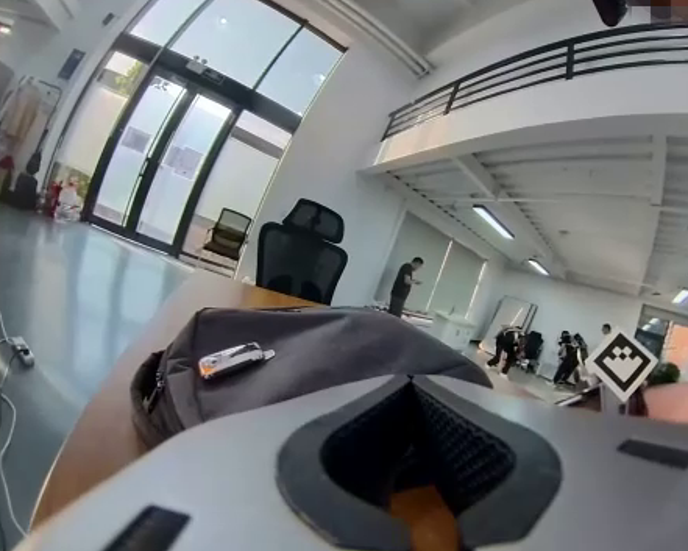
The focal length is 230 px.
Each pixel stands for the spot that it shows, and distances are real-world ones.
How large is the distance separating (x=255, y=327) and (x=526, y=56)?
3.264 metres

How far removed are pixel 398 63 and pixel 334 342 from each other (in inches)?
213.30

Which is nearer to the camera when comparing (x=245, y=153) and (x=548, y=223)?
(x=548, y=223)

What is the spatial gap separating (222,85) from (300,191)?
2.162 metres

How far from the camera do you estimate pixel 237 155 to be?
3489mm

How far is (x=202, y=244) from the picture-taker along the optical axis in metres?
3.568

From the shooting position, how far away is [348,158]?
3.757 meters

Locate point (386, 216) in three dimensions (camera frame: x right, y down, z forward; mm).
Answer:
(747, -1092, 4189)

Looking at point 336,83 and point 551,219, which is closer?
point 551,219

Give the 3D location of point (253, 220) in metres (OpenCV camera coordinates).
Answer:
(-1.431, -0.826, 3.675)

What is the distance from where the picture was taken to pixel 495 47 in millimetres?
1919

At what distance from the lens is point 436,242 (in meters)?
4.715

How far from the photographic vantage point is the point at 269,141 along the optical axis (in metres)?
3.591

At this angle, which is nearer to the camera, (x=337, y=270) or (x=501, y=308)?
(x=337, y=270)

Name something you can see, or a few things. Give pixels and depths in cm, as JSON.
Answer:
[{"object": "backpack", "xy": [294, 345], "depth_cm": 28.5}]

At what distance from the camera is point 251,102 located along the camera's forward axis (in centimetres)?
326.7

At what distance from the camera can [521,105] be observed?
1282 millimetres

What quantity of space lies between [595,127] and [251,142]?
14.121 ft
